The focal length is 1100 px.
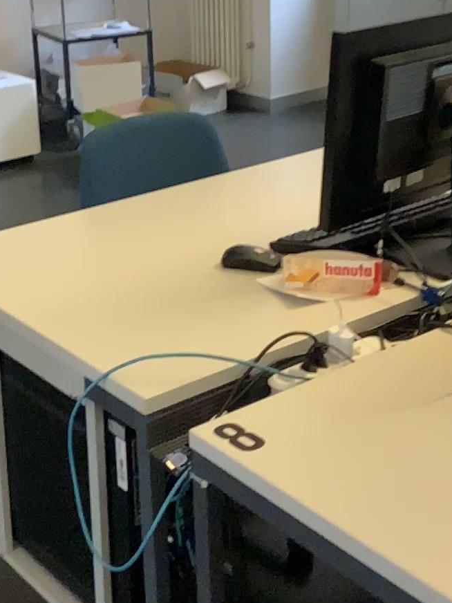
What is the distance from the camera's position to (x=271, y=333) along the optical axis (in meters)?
1.79

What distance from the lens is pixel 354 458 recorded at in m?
1.44

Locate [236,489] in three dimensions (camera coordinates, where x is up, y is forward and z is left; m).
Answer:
(-0.24, 1.45, -0.01)

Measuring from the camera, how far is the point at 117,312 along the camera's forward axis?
1870mm

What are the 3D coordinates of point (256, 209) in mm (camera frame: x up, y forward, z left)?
(196, 2346, -65)

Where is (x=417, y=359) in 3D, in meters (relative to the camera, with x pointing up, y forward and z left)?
(-0.09, 1.69, -0.29)

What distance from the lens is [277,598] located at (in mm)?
2317

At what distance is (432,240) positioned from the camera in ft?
6.92

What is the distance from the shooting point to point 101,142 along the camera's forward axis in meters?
2.58

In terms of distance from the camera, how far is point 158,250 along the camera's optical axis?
6.98 feet

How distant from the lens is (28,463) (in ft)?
6.70

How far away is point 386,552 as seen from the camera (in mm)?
1265
